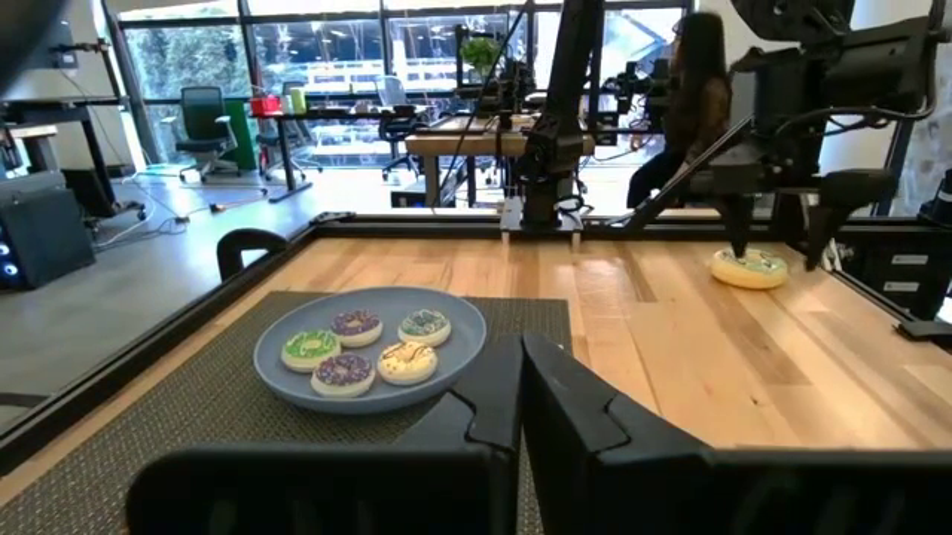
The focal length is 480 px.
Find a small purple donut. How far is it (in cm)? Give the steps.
Pixel: (354, 321)
Edge pixels: (331, 326), (378, 319)
Span in the image = √((378 − 331)² + (326 − 319)²) = 48 px
Actual span ≈ 4.4 cm
Distance = focal length × actual span ÷ span in the image = 480 × 4.4 ÷ 48 = 44.0 cm
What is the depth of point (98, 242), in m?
3.285
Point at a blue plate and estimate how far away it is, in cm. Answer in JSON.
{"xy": [391, 302], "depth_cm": 50.9}
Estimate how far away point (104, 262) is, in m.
3.026
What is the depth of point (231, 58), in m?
4.054
